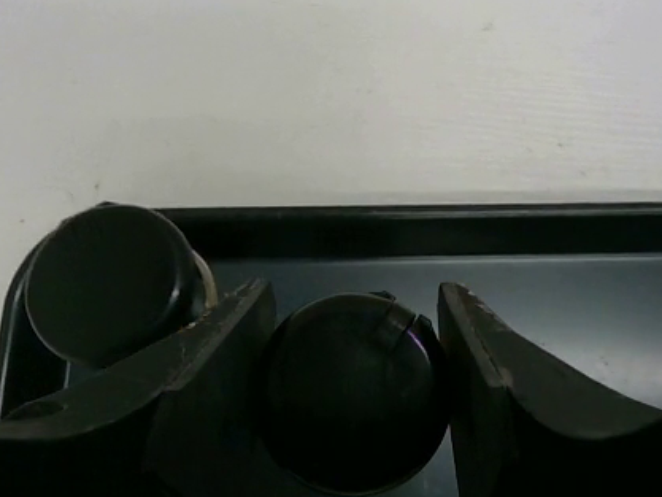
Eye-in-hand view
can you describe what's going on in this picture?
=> a dark gripper is reaching over a black tray, with a round black object between its two fingers. another round dark object sits in the tray's left corner. the tray rests against a plain whitish surface.
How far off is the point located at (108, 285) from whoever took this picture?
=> 156 mm
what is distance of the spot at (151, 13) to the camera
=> 302 mm
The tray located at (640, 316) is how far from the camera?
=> 253 mm
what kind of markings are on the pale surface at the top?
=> a few small dark specks
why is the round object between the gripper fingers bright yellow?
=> it's not yellow, it's black
